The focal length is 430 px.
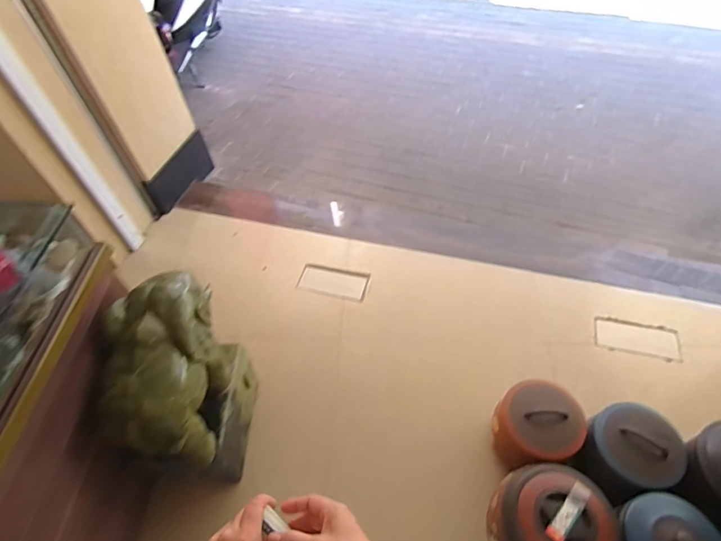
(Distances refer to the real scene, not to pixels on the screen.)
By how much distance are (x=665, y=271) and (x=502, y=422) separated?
1147 millimetres

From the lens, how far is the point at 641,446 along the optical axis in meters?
1.20

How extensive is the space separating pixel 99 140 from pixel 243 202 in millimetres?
737

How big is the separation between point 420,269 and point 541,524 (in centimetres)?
106.1

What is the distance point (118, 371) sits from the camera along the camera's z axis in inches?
41.73

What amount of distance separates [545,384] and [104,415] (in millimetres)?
1180

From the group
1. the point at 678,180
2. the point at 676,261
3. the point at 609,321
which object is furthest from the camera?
the point at 678,180

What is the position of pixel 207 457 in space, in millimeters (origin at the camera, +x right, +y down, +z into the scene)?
(-405, 494, 1143)

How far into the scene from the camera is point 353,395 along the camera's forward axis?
163.9cm

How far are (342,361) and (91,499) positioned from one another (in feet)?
2.87

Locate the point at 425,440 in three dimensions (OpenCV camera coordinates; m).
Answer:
(0.244, 0.639, 1.627)

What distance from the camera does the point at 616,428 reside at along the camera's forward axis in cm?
123.7

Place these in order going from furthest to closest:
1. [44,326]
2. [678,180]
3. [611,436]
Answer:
[678,180] > [611,436] > [44,326]

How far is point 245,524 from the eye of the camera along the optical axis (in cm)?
45.6

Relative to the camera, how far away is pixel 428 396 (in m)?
1.70

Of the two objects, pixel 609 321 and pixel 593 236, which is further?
pixel 593 236

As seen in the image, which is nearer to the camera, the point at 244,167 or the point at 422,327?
the point at 422,327

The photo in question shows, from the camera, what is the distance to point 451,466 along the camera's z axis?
62.76 inches

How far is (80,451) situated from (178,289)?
44.9 centimetres

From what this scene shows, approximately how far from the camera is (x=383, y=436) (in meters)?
1.61

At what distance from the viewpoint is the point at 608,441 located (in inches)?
48.50

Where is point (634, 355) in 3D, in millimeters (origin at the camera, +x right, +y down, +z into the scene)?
(1041, 324, 1647)

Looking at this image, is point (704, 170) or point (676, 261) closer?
point (676, 261)
